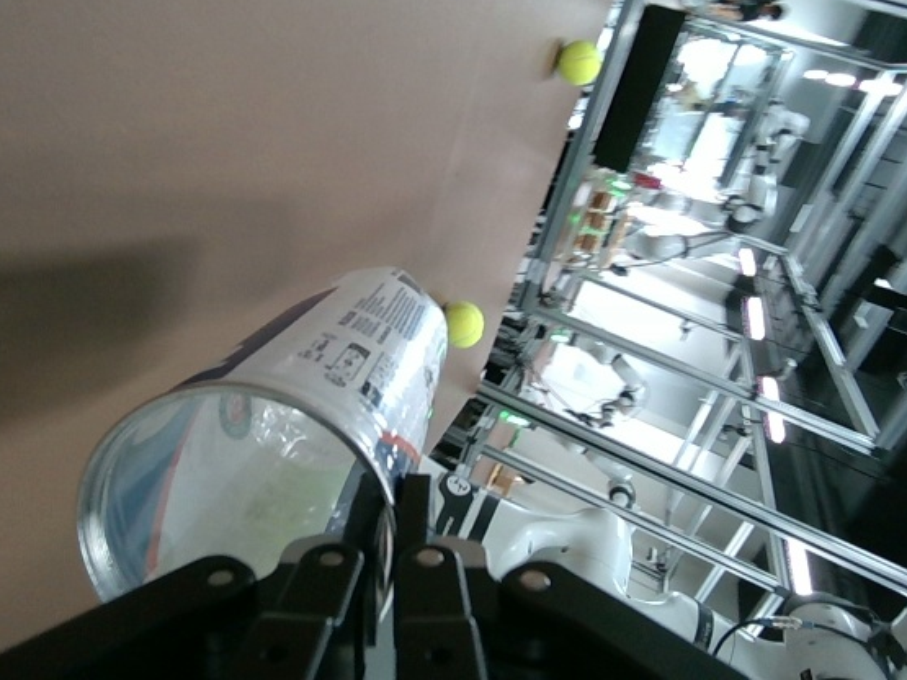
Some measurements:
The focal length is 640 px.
Looking at this photo, is the can at (286, 443) or the tennis ball at (580, 59) farther from where the picture was taken? Tell me briefly.
=> The tennis ball, it's more distant.
Give your best guess for how wide the tennis ball at (580, 59) is. Tell me briefly.
=> 6.5 cm wide.
